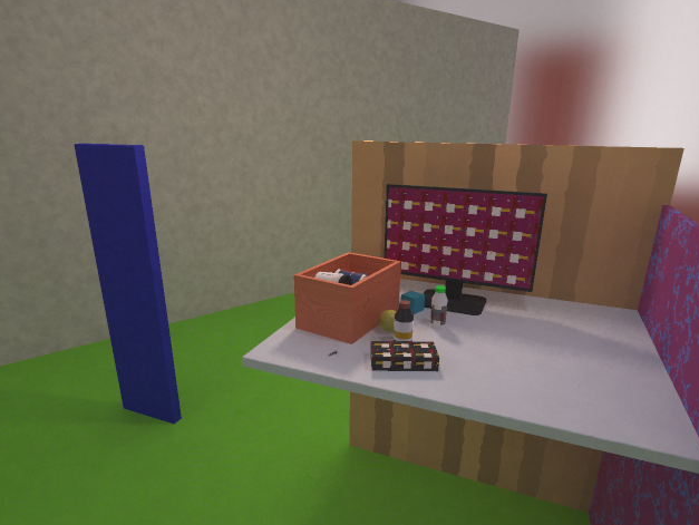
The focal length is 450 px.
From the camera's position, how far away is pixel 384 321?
4.333ft

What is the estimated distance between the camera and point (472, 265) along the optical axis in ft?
4.97

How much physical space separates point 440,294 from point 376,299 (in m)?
0.19

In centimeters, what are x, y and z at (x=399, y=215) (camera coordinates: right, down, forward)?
(17.4, -15.7, 157.4)

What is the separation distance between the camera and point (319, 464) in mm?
2031

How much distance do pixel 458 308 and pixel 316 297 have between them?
1.669 ft

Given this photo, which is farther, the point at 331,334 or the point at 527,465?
the point at 527,465

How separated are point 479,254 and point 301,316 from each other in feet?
2.03

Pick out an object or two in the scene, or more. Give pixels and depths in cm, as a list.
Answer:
- monitor (464, 239): 150.4 cm
- bottle (438, 309): 135.0 cm
- box (404, 356): 112.4 cm

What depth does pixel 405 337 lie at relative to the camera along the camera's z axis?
1.25 meters

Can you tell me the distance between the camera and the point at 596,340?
51.45 inches

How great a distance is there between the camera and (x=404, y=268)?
1616 mm

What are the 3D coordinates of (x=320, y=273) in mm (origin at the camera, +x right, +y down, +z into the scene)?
(-86, 36, 1369)

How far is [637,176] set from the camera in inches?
56.54

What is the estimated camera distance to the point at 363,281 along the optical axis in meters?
1.27

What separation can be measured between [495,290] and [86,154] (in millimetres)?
1825
